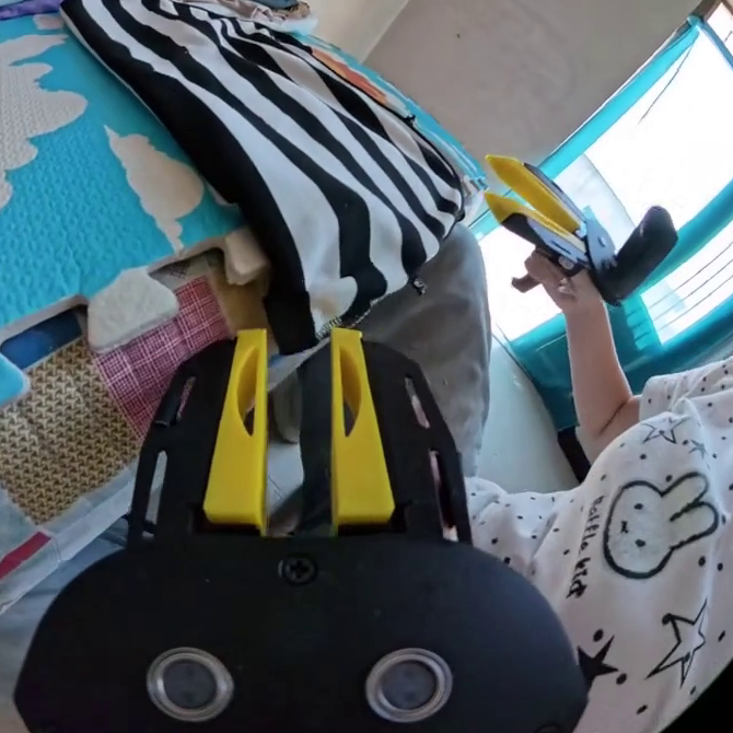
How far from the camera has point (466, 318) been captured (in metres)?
0.436

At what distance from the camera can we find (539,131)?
1269mm

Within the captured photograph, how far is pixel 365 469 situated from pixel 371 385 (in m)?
0.029

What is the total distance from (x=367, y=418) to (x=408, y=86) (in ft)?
7.111

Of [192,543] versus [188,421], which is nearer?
[192,543]

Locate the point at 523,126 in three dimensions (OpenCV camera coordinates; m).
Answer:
(0.957, -1.271, 1.293)

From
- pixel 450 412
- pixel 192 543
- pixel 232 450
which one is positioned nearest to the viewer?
pixel 192 543

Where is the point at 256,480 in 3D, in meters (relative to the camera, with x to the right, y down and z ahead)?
(-0.025, 0.028, 0.067)

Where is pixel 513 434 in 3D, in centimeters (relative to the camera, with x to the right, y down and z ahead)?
(88.2, 41.5, 174.8)

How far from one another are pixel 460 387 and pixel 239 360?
381mm

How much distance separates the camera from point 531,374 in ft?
7.407

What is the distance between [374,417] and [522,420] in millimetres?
2091

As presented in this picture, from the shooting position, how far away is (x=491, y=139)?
1425mm

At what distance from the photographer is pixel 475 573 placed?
0.053m

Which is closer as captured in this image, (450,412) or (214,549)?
(214,549)

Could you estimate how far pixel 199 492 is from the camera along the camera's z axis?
0.062 metres

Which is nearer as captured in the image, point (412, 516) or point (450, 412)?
point (412, 516)

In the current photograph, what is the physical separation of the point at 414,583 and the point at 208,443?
0.190 ft

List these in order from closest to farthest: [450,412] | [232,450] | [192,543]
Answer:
[192,543] < [232,450] < [450,412]

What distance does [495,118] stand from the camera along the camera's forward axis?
4.379 ft

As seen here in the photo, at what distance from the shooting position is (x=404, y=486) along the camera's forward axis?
73mm

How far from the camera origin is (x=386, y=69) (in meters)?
1.366

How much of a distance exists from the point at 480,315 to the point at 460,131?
5.612ft
